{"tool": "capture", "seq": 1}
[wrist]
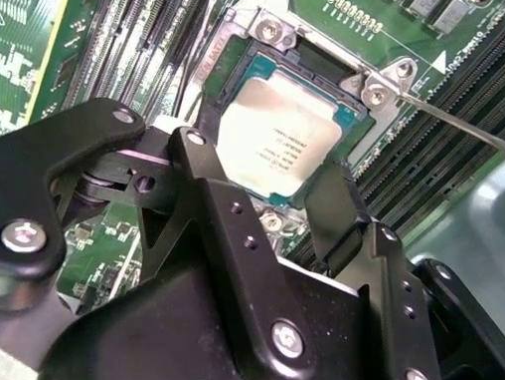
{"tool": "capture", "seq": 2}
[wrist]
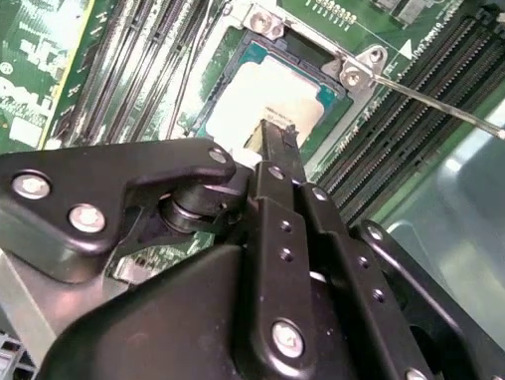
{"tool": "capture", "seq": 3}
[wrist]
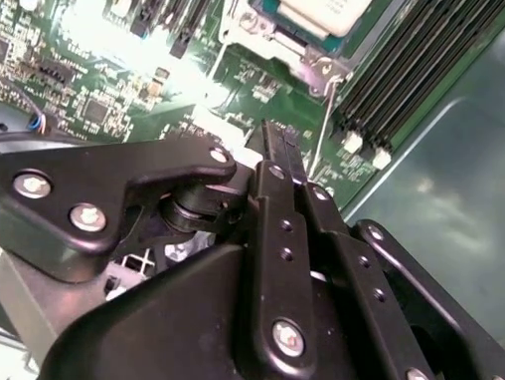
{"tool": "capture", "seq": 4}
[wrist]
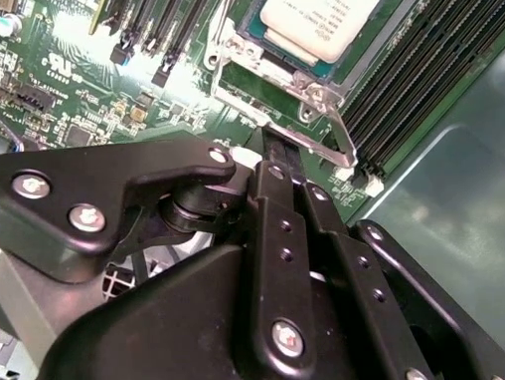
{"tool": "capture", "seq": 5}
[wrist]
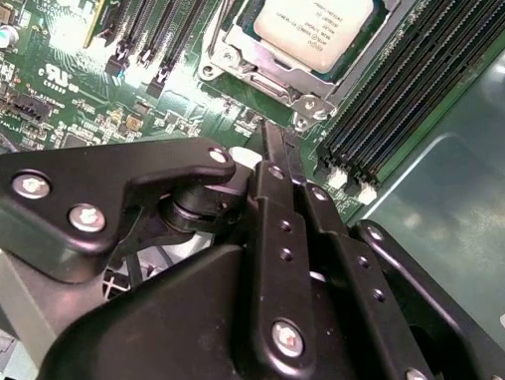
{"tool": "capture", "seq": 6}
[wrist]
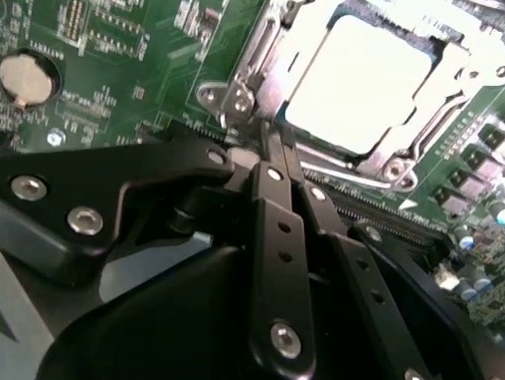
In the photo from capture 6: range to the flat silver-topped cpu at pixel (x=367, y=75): 139 millimetres
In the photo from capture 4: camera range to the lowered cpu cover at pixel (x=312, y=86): 193 millimetres
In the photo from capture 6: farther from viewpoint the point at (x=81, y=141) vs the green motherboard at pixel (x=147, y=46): the point at (x=81, y=141)
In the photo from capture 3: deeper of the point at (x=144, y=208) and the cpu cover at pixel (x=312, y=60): the cpu cover at pixel (x=312, y=60)
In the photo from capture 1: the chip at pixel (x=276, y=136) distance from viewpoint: 150 millimetres
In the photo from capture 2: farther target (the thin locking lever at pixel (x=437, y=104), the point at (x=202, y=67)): the point at (x=202, y=67)
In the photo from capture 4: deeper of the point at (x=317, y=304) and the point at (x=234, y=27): the point at (x=234, y=27)
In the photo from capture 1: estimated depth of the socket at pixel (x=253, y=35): 132 millimetres
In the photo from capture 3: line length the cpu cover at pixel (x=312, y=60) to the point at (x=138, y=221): 138 millimetres
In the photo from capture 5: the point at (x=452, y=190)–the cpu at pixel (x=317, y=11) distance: 103 millimetres
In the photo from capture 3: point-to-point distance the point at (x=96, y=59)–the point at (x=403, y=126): 172 millimetres
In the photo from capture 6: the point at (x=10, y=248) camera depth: 69 millimetres
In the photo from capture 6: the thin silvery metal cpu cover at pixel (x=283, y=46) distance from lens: 134 millimetres
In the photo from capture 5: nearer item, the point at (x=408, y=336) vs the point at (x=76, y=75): the point at (x=408, y=336)
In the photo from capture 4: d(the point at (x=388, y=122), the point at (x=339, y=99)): 30 millimetres
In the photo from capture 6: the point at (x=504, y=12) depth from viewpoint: 132 millimetres
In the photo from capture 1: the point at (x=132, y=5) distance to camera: 128 millimetres
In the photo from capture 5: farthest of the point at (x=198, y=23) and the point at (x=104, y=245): the point at (x=198, y=23)
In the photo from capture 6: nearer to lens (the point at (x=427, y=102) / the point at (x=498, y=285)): the point at (x=427, y=102)
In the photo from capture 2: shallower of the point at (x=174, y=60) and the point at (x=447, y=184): the point at (x=174, y=60)
